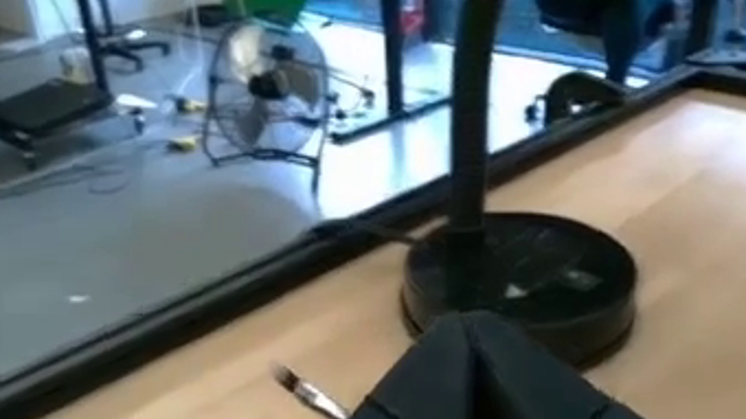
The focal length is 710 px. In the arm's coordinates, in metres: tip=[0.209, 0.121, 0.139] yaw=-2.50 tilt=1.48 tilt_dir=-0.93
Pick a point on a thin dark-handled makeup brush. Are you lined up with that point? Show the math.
Thin dark-handled makeup brush: pixel (297, 387)
Going straight down, the gripper lands: below the picture
Gap right in the picture ≈ -0.056 m
Gap up in the picture ≈ 0.179 m
Picture right, in the arm's axes = (cos(yaw), sin(yaw)) = (cos(-2.50), sin(-2.50)) = (-0.801, -0.598)
Picture up, in the arm's axes = (-sin(yaw), cos(yaw)) = (0.598, -0.801)
Move = gap right × picture right + gap up × picture up = -0.056 × (-0.801, -0.598) + 0.179 × (0.598, -0.801) = (0.152, -0.110) m
Goal = tip + move = (0.209, 0.121) + (0.152, -0.110) = (0.361, 0.011) m
Length of the move = √(0.152² + (-0.110)²) = 0.188 m
Lined up (within 0.02 m)? 0.188 ≥ 0.02, so no
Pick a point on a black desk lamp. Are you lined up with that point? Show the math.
Black desk lamp: pixel (532, 266)
Going straight down, the gripper lands: below the picture
Gap right in the picture ≈ 0.062 m
Gap up in the picture ≈ 0.238 m
Picture right, in the arm's axes = (cos(yaw), sin(yaw)) = (cos(-2.50), sin(-2.50)) = (-0.801, -0.598)
Picture up, in the arm's axes = (-sin(yaw), cos(yaw)) = (0.598, -0.801)
Move = gap right × picture right + gap up × picture up = 0.062 × (-0.801, -0.598) + 0.238 × (0.598, -0.801) = (0.093, -0.228) m
Goal = tip + move = (0.209, 0.121) + (0.093, -0.228) = (0.302, -0.107) m
Length of the move = √(0.093² + (-0.228)²) = 0.246 m
Lined up (within 0.02 m)? 0.246 ≥ 0.02, so no
